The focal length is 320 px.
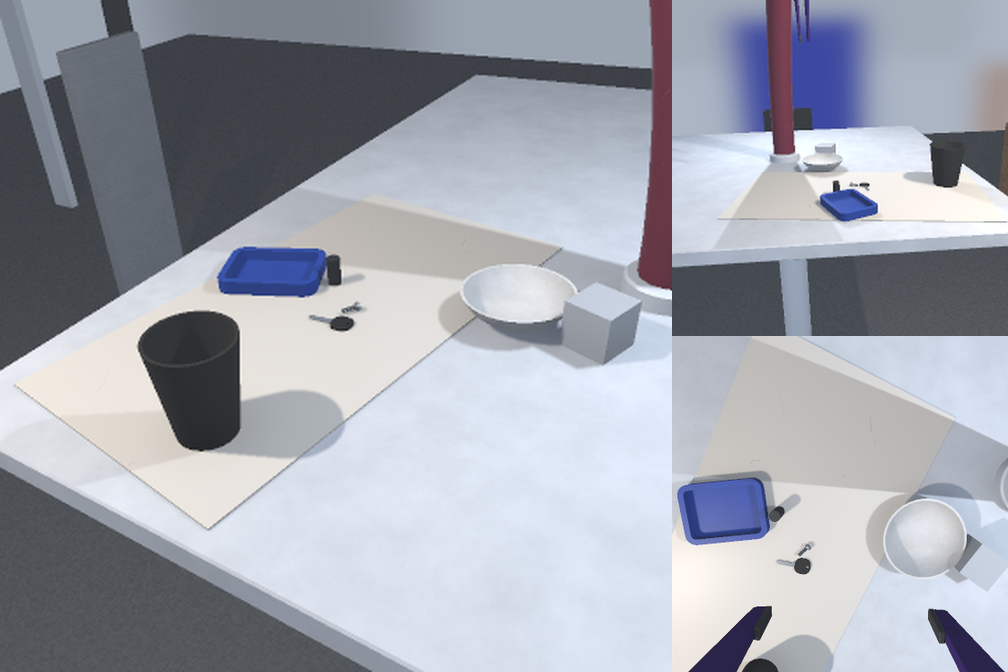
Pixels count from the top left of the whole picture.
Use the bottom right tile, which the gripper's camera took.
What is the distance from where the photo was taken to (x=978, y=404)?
1.369 feet

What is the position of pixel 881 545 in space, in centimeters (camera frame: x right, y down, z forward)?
(6.1, 6.0, 45.3)

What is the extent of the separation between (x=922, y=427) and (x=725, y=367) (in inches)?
10.64

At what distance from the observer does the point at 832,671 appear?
0.494 meters

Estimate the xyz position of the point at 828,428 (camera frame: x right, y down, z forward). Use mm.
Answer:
(-15, -101, 424)

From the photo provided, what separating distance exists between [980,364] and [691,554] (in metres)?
0.476

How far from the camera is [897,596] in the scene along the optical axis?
0.470 m

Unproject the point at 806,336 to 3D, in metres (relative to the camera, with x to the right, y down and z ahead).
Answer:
(-0.043, -0.216, 0.405)

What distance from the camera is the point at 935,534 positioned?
1.461 feet

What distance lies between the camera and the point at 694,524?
448 mm

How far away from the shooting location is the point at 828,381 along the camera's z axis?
413mm

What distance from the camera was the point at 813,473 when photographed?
0.436m

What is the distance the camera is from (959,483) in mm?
437

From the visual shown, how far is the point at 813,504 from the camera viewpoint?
1.456 ft
